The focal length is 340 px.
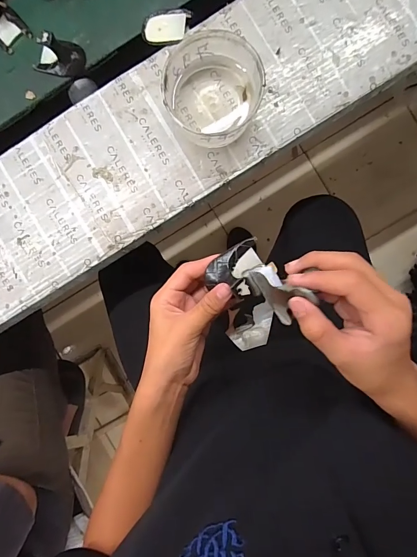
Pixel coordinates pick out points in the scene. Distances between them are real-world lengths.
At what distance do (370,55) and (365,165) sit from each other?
37.00 inches

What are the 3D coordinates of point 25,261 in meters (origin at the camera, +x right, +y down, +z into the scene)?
(-0.254, -0.024, 0.468)

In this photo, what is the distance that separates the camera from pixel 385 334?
9.82 inches

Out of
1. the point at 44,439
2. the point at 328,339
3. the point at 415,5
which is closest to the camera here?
the point at 328,339

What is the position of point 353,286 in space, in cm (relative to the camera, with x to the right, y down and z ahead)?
(10.6, 0.6, 25.1)

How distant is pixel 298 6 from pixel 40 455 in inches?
31.77

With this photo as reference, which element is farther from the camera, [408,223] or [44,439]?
[408,223]

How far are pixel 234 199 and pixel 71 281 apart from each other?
93.3 cm

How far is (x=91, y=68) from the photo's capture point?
0.49m

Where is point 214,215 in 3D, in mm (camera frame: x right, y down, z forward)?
(21, -239, 1312)

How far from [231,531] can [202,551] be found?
0.071ft

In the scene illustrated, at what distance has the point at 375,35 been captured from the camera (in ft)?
1.48

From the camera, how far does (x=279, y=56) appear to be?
455 millimetres

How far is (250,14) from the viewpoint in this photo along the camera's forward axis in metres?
0.46

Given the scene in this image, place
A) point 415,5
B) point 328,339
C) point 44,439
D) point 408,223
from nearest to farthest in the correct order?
point 328,339, point 415,5, point 44,439, point 408,223

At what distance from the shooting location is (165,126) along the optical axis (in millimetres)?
459

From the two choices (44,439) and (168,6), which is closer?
(168,6)

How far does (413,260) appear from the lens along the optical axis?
122.1 cm

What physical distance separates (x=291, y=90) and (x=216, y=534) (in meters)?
0.49

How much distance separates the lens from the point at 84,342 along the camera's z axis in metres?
1.32

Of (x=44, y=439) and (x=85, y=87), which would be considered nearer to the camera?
(x=85, y=87)

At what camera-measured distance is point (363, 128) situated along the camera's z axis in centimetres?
130.3

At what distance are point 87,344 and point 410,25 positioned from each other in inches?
50.81
